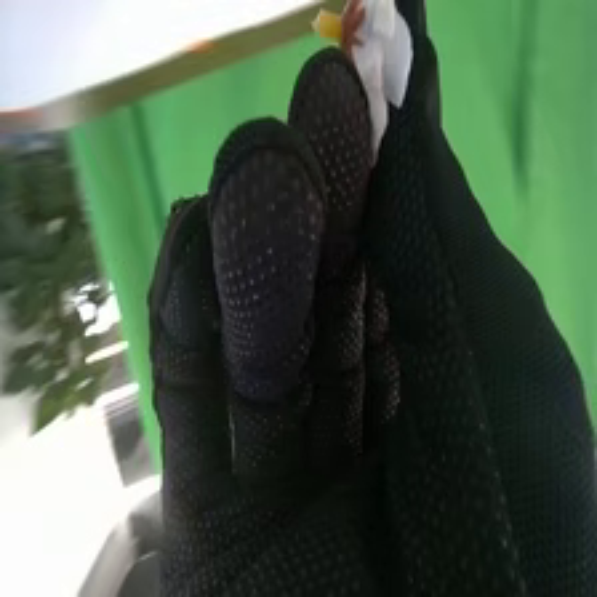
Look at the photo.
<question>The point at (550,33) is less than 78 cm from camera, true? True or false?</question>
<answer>False.</answer>
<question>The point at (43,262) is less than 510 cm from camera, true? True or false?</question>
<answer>True.</answer>
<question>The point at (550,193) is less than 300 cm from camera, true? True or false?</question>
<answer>True.</answer>
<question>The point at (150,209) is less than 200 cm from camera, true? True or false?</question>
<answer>True.</answer>
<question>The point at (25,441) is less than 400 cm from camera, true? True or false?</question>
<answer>True.</answer>
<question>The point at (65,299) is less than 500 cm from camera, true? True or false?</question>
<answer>True.</answer>
